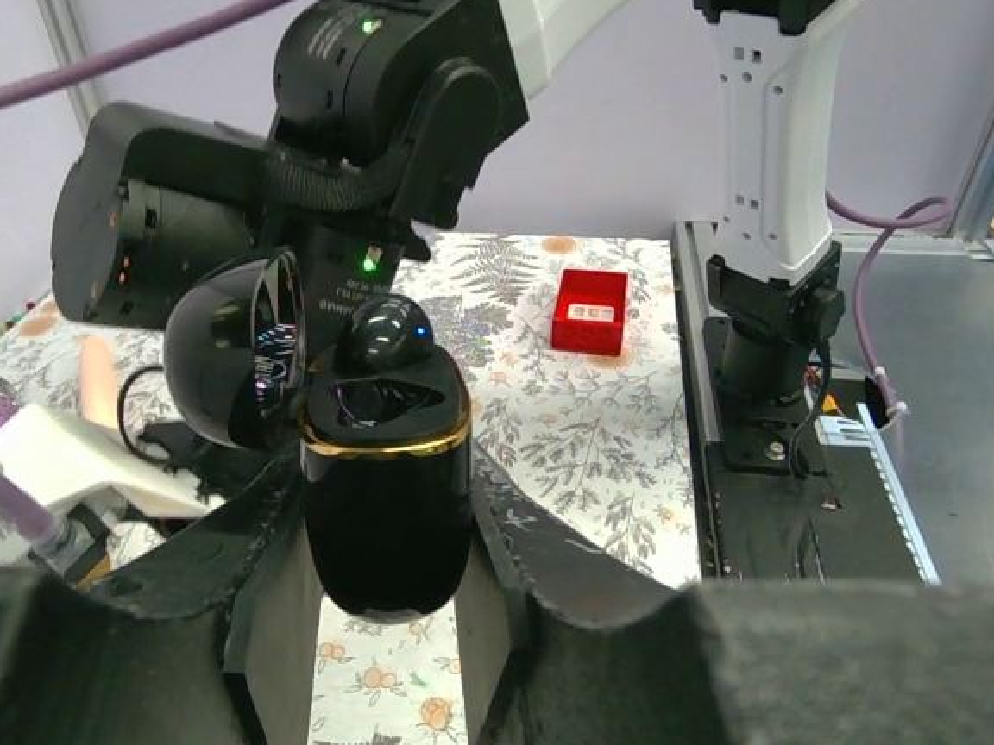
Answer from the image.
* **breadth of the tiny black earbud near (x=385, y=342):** 0.012 meters
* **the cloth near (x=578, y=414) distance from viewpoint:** 0.626 meters
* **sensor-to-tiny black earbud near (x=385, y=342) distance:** 0.102 meters
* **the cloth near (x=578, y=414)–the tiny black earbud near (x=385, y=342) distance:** 0.548 meters
